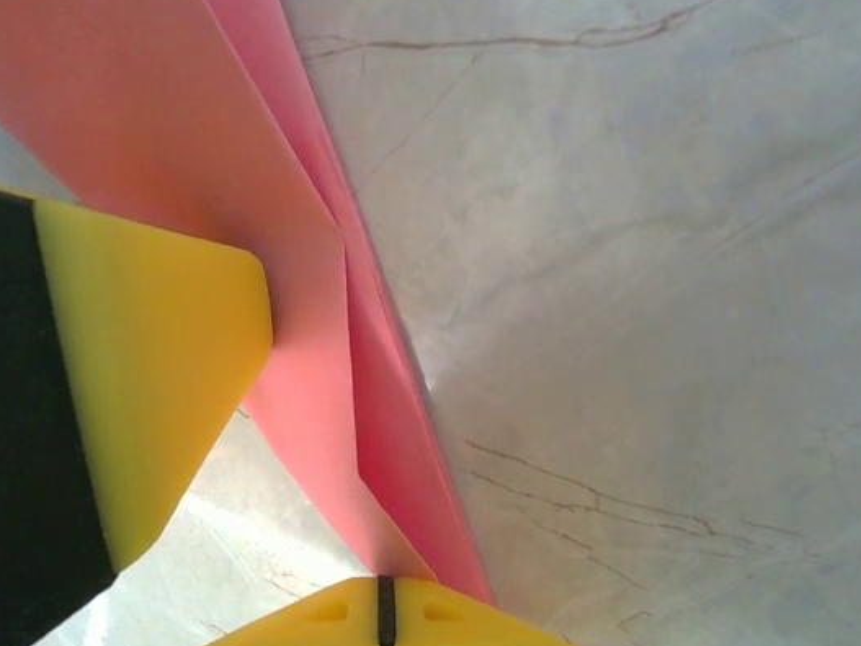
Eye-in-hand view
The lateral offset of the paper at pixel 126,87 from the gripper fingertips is 3.6 cm left.
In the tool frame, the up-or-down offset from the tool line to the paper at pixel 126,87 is 6.9 cm up.
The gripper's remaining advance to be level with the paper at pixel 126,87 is 2.8 cm.
